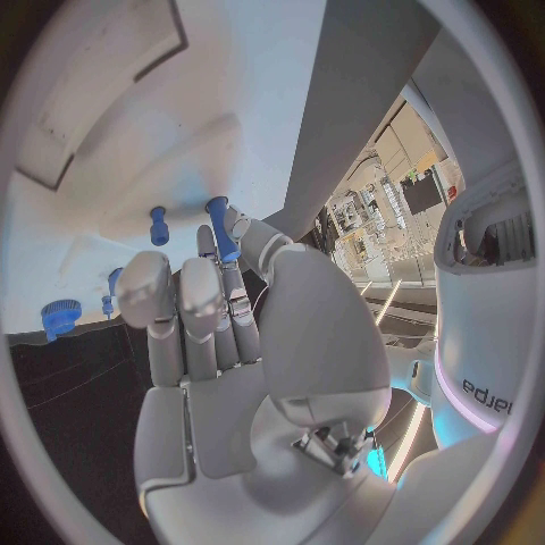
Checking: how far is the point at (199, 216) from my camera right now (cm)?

12.9 cm

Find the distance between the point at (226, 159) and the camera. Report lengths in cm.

9.4 cm

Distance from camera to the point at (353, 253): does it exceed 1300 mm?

yes

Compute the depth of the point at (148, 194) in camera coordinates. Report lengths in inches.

2.9 in

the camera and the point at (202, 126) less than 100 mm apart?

yes

